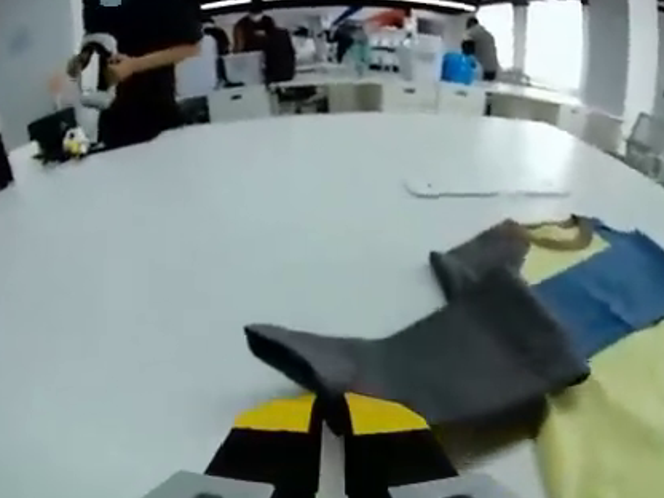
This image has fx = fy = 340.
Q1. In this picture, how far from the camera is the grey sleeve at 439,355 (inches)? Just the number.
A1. 8.0

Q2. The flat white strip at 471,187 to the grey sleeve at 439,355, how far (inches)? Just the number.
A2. 13.2

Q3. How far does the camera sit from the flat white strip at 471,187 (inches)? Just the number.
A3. 18.3

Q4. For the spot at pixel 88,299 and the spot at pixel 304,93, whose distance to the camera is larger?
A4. spot at pixel 304,93

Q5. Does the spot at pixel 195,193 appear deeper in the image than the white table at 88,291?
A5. Yes.

